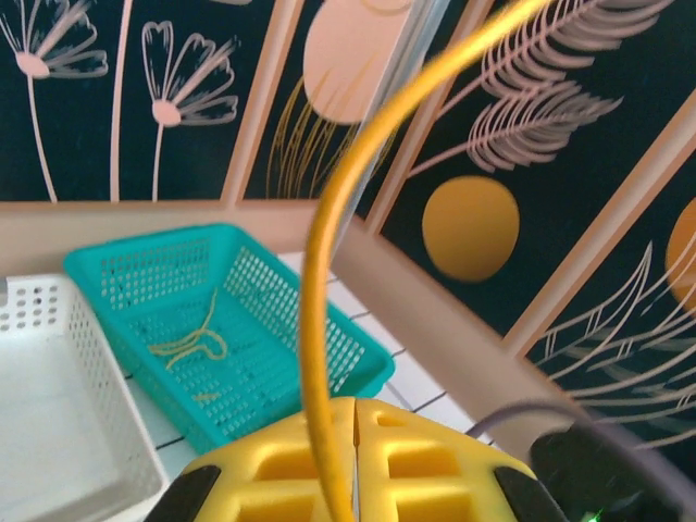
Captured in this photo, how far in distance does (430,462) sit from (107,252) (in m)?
0.545

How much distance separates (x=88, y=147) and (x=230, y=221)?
0.262m

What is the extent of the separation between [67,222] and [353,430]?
0.620m

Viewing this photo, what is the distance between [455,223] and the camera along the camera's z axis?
745 mm

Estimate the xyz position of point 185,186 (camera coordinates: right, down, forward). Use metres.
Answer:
(-0.243, -0.116, 0.649)

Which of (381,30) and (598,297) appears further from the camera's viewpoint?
(381,30)

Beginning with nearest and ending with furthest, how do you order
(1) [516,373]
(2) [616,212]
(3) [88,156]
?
(3) [88,156] < (2) [616,212] < (1) [516,373]

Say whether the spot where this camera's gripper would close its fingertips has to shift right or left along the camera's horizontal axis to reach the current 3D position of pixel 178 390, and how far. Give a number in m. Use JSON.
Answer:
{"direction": "left", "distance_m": 0.157}

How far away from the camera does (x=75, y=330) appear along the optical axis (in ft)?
1.615

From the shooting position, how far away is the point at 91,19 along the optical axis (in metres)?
0.450

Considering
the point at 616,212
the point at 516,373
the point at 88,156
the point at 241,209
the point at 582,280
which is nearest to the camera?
the point at 88,156

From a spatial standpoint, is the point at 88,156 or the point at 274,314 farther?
the point at 274,314

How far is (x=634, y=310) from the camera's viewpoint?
574 millimetres

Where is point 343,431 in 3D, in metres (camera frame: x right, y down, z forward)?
(0.000, 0.029, 0.074)

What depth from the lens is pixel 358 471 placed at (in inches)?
2.54

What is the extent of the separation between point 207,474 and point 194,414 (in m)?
0.359

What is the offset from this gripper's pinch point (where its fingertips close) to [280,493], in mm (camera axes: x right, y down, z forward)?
(-11, -2, -35)

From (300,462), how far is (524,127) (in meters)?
0.683

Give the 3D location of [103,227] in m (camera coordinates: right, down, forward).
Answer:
(-0.342, -0.050, 0.603)

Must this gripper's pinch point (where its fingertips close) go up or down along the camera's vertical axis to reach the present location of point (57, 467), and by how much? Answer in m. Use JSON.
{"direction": "down", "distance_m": 0.157}

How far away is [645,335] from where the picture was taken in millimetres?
568

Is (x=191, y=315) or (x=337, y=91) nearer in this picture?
(x=191, y=315)

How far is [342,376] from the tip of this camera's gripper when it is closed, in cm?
52.2

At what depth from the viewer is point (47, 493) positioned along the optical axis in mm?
381

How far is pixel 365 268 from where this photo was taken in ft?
2.926

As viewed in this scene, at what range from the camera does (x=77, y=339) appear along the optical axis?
488 millimetres
